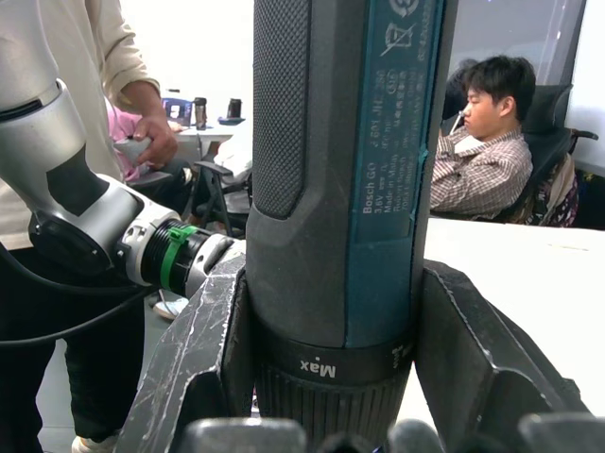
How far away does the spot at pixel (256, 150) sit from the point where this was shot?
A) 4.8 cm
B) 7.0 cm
B)

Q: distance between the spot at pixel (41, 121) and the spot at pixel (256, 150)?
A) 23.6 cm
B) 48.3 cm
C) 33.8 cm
A)

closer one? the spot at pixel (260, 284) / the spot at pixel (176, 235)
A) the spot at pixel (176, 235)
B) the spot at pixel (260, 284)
B)

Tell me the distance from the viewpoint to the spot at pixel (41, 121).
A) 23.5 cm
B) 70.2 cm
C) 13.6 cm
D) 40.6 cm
A)

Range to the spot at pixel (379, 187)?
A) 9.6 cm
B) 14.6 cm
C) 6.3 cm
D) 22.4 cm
C)

